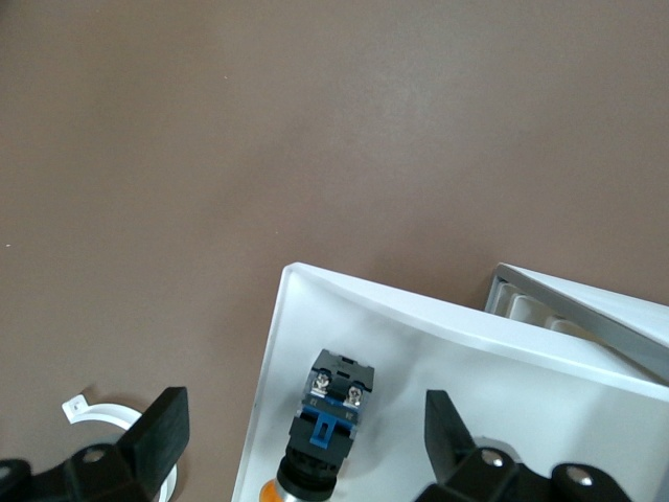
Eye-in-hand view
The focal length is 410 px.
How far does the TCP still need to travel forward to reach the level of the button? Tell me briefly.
About 1.6 centimeters.
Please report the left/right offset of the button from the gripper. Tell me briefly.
Maybe 0.9 centimeters to the right.
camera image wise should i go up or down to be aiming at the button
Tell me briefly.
Move down in the image.
